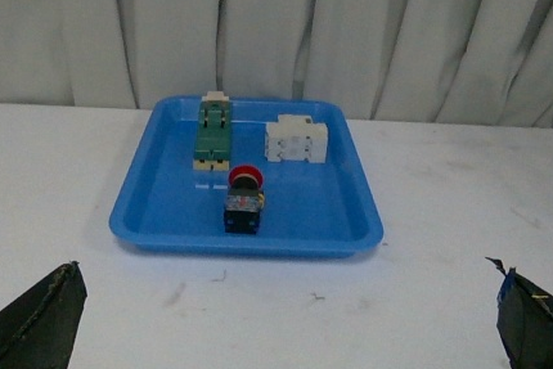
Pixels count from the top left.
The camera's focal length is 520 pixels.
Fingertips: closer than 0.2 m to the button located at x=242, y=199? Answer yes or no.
no
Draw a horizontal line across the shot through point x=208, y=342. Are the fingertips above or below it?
above
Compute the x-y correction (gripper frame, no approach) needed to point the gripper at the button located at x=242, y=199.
0.004 m to the left and 0.220 m down
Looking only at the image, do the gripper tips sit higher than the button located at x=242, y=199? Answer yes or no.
no
